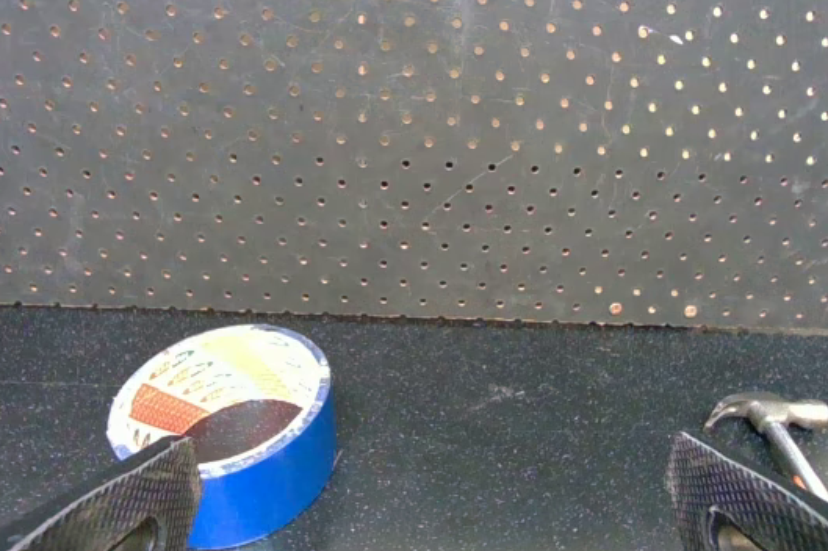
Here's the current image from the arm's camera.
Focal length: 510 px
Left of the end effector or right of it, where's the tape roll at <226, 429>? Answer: left
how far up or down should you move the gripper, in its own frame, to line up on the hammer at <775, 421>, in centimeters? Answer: 11.5 down
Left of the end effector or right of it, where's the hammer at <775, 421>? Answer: right
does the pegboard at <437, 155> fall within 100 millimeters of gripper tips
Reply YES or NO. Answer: NO
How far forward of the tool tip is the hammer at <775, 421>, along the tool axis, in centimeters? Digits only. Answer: 13.0
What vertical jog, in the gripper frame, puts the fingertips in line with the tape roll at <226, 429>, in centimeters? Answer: 11.8 down
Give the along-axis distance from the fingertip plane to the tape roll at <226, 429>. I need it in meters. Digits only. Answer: 0.123
